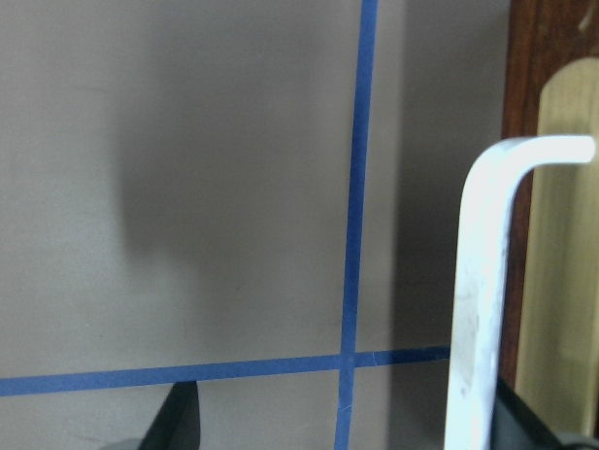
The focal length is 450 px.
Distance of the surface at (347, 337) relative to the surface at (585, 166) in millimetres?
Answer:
Somewhere around 184 millimetres.
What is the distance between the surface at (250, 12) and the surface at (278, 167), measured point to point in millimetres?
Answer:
Straight line: 85 millimetres.
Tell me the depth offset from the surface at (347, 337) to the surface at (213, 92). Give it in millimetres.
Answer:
Close to -44 millimetres.
